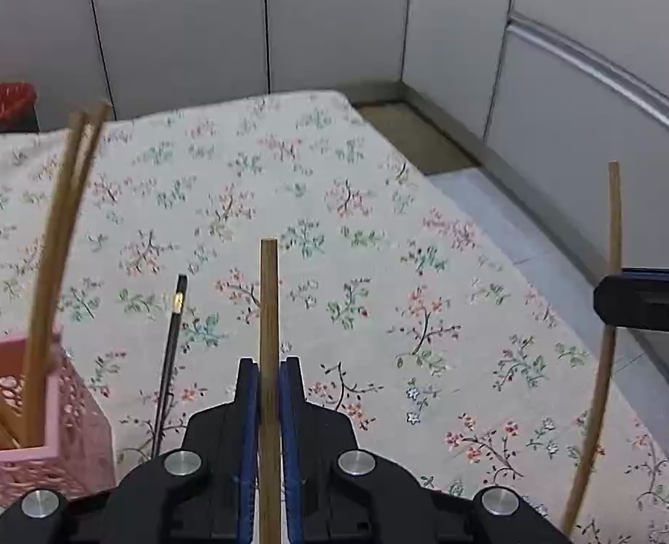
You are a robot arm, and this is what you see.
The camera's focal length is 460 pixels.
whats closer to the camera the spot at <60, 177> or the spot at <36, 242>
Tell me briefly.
The spot at <60, 177>, by the look of it.
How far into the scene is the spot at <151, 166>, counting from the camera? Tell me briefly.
About 0.470 metres from the camera.
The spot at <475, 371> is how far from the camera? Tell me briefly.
Estimated at 0.320 metres.
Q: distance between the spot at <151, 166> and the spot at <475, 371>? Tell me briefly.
Roughly 0.390 metres.
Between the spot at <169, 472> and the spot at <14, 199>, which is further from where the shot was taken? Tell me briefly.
It would be the spot at <14, 199>.
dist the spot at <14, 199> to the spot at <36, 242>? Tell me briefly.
They're about 0.097 metres apart.
